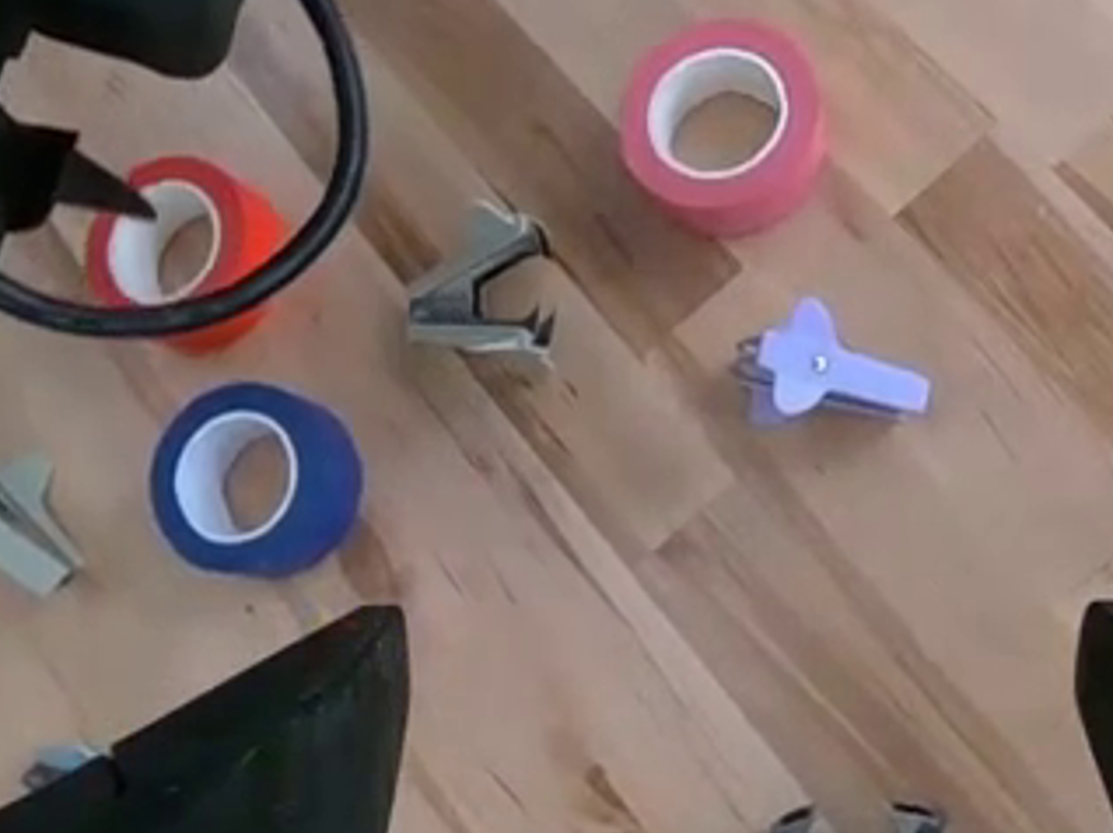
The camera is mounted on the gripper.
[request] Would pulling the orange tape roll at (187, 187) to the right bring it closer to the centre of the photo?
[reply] Yes.
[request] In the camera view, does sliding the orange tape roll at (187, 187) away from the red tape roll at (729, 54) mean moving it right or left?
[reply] Left.
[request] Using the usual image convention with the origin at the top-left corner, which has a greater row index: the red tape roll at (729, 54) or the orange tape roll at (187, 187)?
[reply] The orange tape roll.
